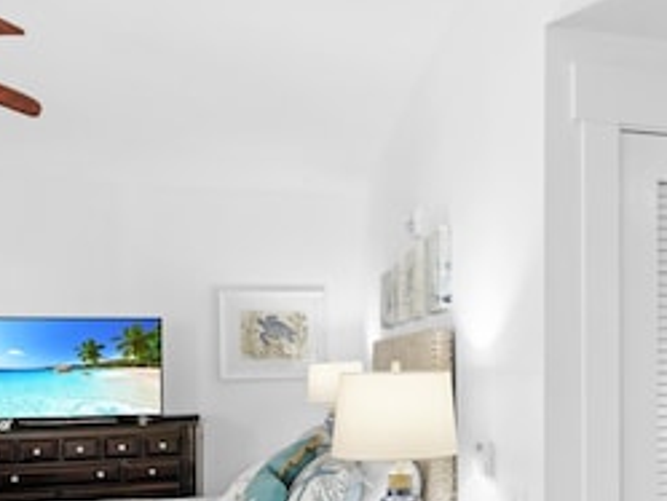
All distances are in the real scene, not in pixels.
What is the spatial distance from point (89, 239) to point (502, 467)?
416 cm

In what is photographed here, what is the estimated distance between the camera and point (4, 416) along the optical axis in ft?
18.1

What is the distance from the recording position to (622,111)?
1980mm

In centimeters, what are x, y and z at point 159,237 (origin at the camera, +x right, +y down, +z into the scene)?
(-108, -5, 586)

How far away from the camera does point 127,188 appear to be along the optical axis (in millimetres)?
5898

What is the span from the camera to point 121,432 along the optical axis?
17.1 ft

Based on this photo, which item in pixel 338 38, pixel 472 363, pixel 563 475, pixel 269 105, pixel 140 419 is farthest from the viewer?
pixel 140 419

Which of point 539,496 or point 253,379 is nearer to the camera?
point 539,496

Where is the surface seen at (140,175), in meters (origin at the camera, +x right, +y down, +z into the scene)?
(-1.15, -0.43, 5.71)

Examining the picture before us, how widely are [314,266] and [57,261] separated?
158cm

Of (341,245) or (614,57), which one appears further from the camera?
(341,245)

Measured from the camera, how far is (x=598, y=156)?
1949 millimetres

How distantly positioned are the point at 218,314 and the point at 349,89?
241 cm

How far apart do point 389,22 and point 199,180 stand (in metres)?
2.92

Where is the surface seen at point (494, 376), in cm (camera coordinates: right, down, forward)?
(46, 36, 232)

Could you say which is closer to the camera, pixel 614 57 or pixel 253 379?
pixel 614 57

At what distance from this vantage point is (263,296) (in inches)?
229

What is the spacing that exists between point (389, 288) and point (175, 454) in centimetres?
187

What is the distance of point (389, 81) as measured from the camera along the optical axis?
3667mm

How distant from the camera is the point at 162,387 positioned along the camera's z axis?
5.59 m

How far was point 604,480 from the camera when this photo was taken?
1853mm

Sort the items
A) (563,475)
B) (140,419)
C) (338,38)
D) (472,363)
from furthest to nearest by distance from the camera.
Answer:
(140,419) → (338,38) → (472,363) → (563,475)

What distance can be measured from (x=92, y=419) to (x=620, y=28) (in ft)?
14.2
